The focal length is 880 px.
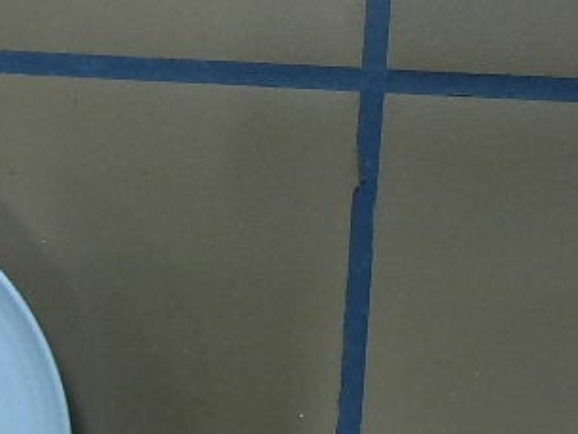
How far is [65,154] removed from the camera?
38.4 centimetres

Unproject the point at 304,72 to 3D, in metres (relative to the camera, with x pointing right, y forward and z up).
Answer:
(0.007, 0.373, 0.061)

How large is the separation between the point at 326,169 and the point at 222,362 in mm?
93

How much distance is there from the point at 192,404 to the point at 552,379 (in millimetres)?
151

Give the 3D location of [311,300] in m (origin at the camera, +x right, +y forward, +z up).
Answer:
(0.010, 0.369, -0.035)

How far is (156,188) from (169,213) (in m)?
0.01

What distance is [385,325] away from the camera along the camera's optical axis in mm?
365

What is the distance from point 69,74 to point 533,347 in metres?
0.23

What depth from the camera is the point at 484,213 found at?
1.188 ft

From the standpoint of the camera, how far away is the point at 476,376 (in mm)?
360

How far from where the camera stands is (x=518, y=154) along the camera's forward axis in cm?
36.1

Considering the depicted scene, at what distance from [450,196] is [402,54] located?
0.06 metres

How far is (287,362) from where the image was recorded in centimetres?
36.9

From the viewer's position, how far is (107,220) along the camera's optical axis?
38.1 centimetres

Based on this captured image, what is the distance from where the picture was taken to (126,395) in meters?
0.38

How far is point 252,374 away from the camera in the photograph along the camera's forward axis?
0.37 m

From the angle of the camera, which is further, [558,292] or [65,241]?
[65,241]

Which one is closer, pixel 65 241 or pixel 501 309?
pixel 501 309

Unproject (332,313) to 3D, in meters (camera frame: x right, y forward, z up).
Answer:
(0.018, 0.368, -0.041)

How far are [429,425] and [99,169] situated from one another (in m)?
0.18
